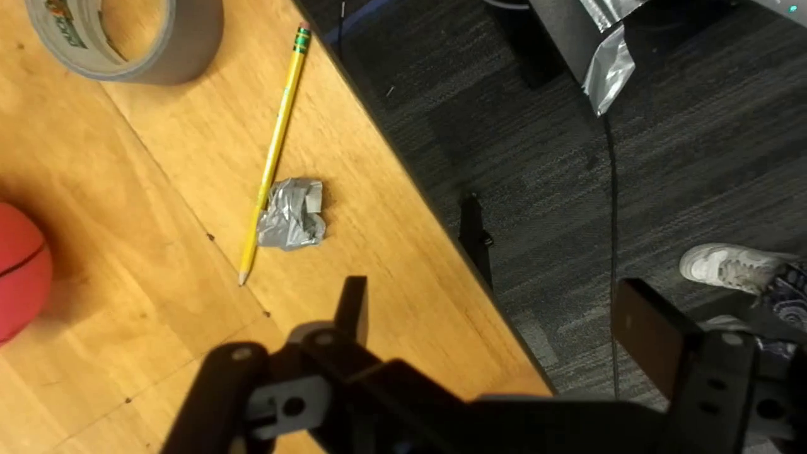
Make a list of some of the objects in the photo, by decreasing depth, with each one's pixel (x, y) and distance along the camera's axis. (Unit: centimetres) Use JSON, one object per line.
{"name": "white sneaker", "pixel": [747, 270], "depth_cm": 109.4}
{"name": "crumpled silver tape", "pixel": [611, 65], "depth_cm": 40.4}
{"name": "red ball", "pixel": [26, 261], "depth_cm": 30.8}
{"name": "crumpled silver tape", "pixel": [291, 221], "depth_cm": 30.3}
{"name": "gray duct tape roll", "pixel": [188, 38], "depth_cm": 27.1}

